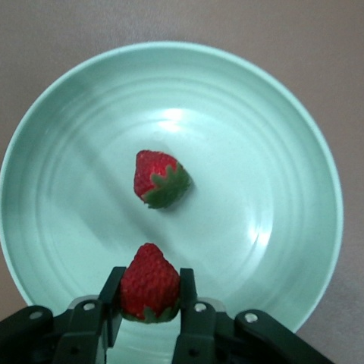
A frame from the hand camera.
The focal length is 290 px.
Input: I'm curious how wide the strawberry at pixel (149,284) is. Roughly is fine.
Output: 3 centimetres.
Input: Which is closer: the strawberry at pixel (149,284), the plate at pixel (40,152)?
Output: The strawberry.
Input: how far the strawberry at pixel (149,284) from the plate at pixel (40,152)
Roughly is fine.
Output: 11 centimetres.
